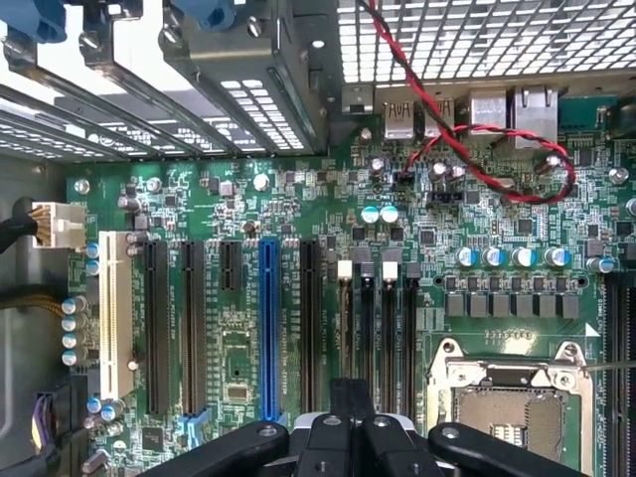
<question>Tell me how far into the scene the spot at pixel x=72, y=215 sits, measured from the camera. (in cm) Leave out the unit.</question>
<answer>20.2</answer>
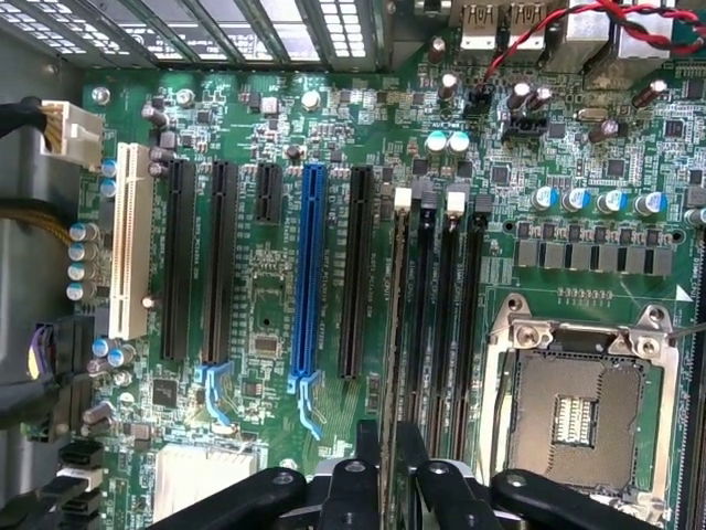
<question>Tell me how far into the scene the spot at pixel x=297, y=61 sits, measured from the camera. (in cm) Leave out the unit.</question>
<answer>18.6</answer>
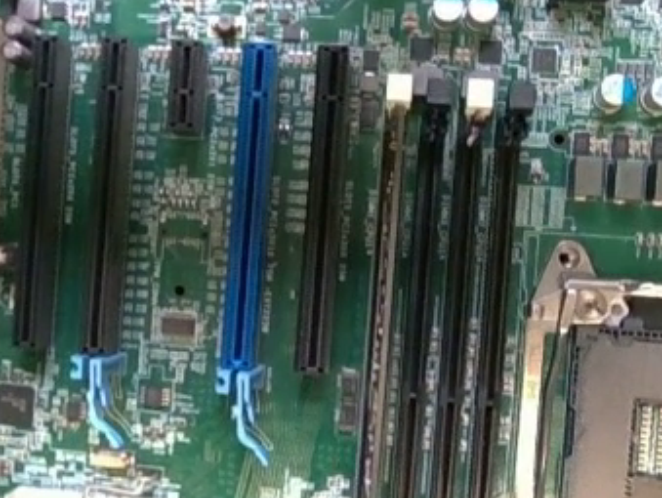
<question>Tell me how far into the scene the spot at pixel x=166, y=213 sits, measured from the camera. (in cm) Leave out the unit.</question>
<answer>22.1</answer>
